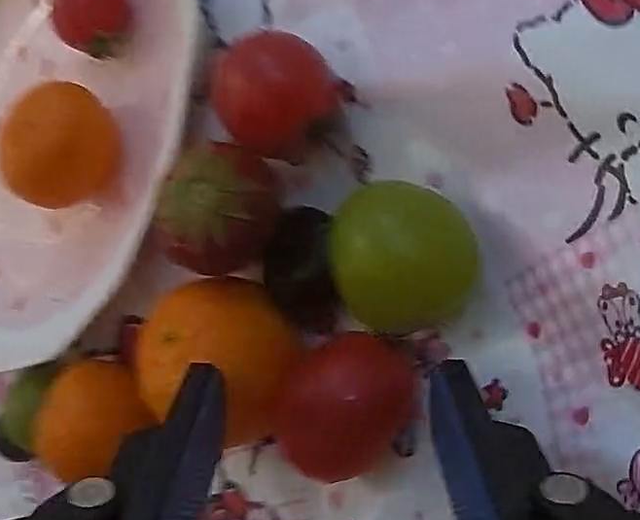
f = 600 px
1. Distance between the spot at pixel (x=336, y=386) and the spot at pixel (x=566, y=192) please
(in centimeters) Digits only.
6.3
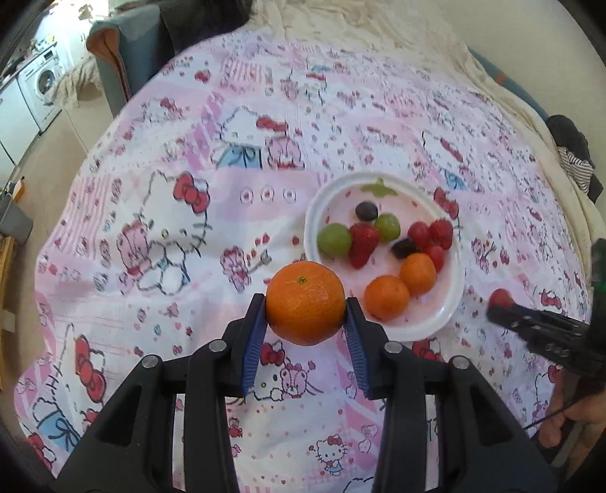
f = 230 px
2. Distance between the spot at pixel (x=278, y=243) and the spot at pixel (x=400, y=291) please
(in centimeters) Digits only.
12.3
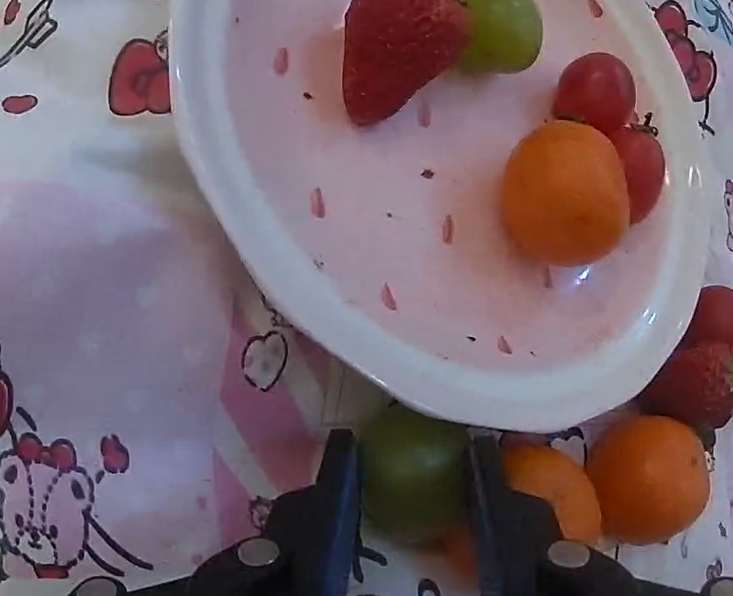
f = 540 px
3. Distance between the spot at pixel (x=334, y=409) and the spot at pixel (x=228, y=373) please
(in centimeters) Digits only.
2.7
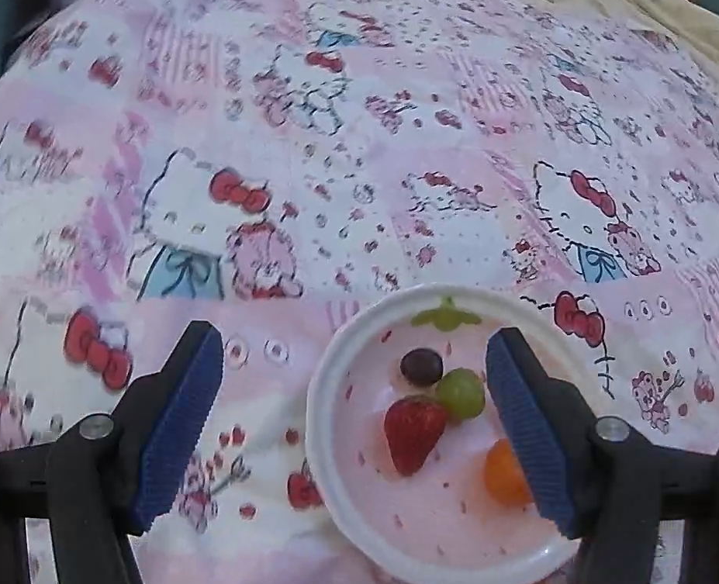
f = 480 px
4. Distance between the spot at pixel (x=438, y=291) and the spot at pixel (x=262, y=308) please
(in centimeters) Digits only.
11.5
